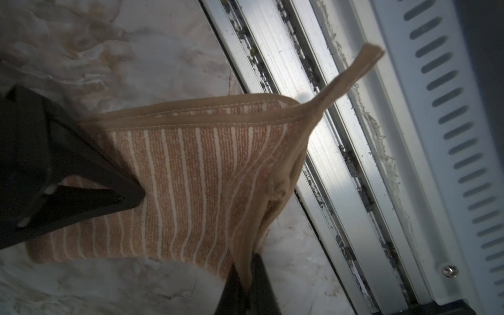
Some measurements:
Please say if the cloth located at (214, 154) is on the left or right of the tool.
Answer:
Going by the photo, left.
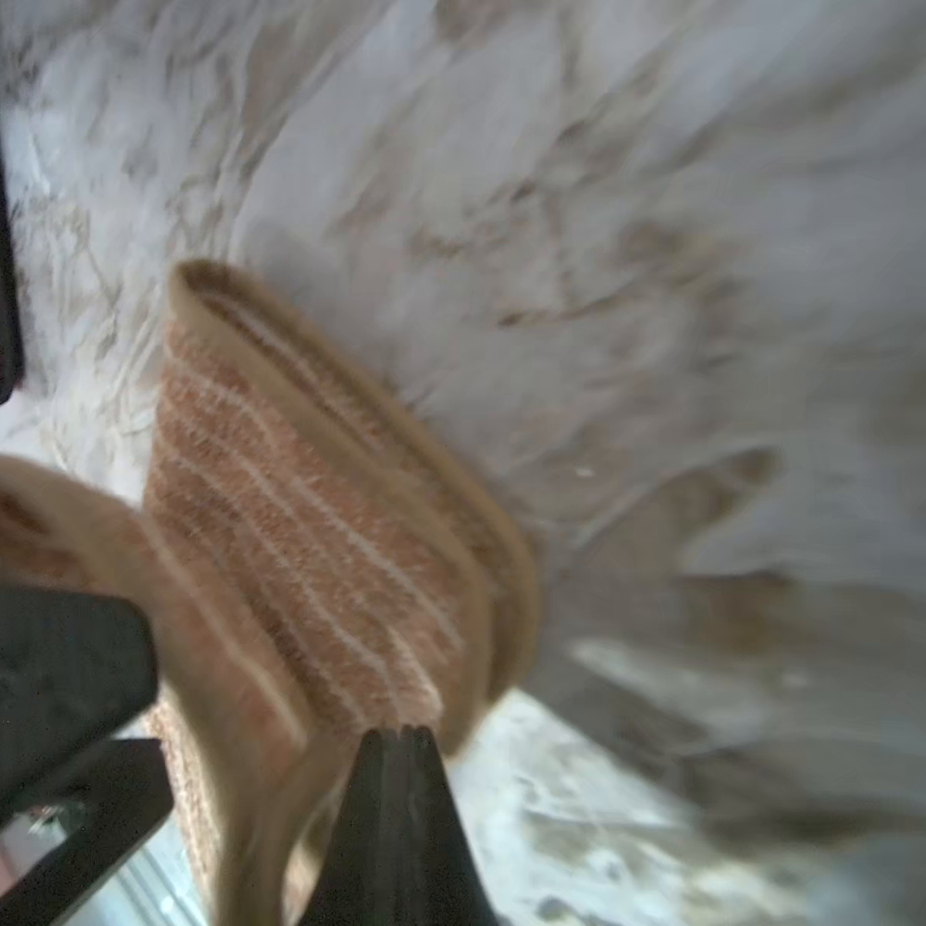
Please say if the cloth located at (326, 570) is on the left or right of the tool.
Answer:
Going by the photo, left.
